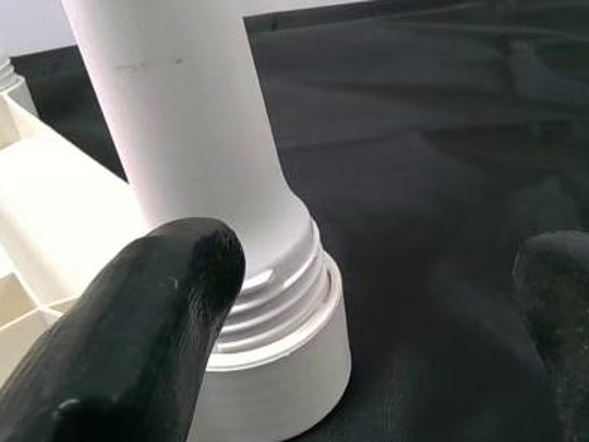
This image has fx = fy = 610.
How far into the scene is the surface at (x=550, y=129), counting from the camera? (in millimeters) around 329 millimeters
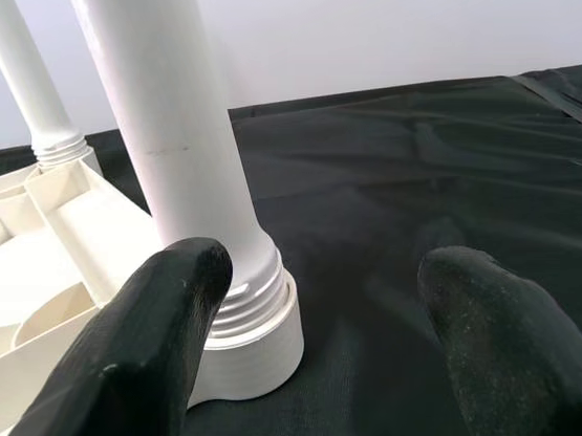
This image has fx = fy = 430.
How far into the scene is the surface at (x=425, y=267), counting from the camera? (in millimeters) around 98 millimeters
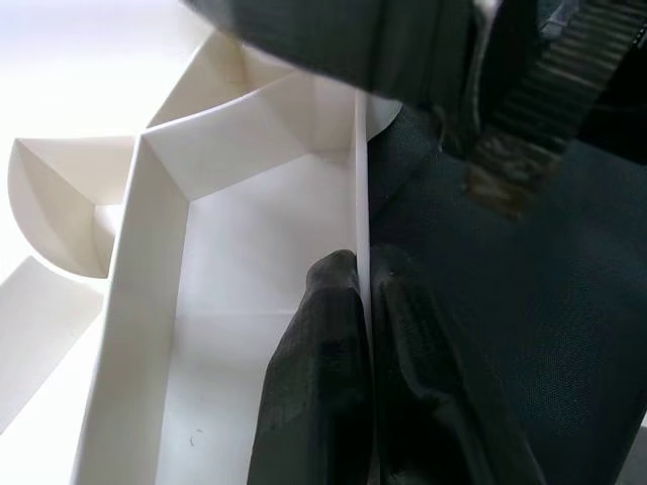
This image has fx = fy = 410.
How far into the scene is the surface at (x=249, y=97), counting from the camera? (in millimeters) around 124 millimeters
